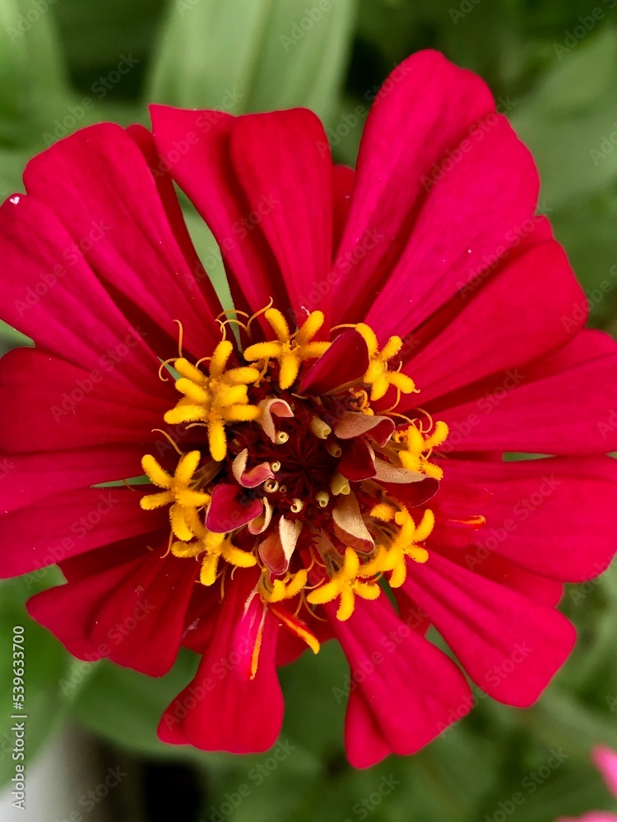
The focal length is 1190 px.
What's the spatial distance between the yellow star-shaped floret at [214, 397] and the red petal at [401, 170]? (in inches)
1.1 in
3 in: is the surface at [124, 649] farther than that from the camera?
yes
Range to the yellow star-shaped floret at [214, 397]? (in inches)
4.3 in
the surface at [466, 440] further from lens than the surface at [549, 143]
no
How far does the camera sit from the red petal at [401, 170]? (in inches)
4.5 in
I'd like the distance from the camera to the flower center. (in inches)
4.5 in
